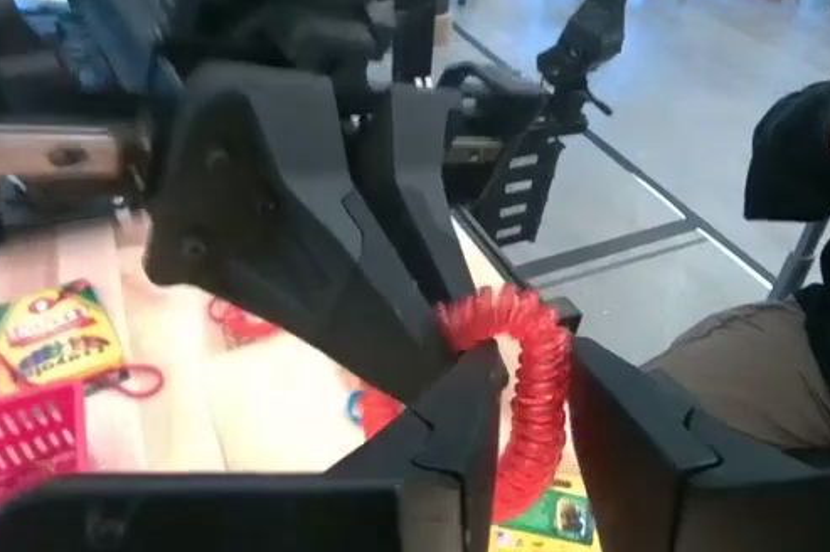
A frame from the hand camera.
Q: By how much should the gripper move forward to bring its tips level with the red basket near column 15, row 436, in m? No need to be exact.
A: about 0.18 m
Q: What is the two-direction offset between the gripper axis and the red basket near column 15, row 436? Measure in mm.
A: left: 297 mm, then down: 153 mm
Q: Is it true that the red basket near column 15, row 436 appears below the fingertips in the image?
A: yes
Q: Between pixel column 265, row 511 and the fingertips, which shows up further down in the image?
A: pixel column 265, row 511
